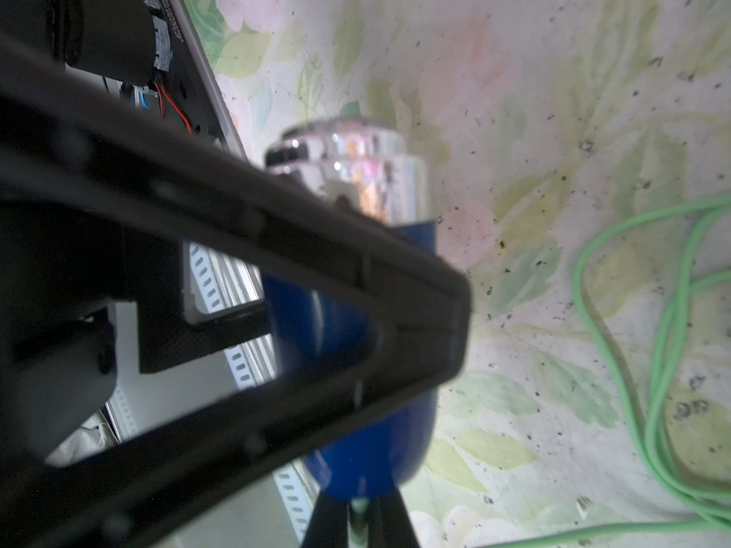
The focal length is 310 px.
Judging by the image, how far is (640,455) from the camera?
0.14 m

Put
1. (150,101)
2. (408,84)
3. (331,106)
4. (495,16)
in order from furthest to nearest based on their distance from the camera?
(150,101)
(331,106)
(408,84)
(495,16)

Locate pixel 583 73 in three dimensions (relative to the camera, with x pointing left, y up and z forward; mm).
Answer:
(-92, 78, 135)

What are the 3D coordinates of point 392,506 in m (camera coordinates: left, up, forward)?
(-0.006, -0.049, 0.067)

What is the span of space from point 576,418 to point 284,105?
0.827 ft

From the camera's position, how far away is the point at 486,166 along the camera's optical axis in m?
0.16

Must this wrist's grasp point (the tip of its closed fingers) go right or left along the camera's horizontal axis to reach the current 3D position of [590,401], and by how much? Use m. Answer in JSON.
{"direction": "right", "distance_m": 0.111}

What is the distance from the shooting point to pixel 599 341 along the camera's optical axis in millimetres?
145

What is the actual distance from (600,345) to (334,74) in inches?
8.01

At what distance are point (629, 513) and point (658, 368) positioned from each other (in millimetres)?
73

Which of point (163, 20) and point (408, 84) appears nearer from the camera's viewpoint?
point (408, 84)

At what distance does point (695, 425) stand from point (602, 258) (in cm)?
7.6

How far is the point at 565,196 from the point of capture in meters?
0.14

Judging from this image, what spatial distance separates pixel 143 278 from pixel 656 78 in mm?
198

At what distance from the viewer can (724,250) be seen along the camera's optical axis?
0.396 ft

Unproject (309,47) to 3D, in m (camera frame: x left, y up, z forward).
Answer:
(0.037, 0.136, 0.204)

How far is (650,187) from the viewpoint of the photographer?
0.13 meters

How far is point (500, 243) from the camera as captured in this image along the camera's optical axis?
16.1 cm

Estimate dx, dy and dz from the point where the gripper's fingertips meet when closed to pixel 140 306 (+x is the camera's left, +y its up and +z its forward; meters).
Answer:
(0.069, 0.045, 0.002)

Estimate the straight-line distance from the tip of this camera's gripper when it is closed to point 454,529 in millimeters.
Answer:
165

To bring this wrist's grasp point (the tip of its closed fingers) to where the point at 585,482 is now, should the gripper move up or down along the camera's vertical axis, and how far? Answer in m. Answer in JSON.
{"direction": "down", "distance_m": 0.046}

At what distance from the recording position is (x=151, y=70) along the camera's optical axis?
0.928 ft

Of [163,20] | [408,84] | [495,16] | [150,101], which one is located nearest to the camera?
[495,16]

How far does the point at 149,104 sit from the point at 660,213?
15.84 inches

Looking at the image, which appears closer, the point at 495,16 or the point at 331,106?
the point at 495,16

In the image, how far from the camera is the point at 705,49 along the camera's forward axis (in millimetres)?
116

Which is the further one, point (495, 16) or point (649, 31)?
point (495, 16)
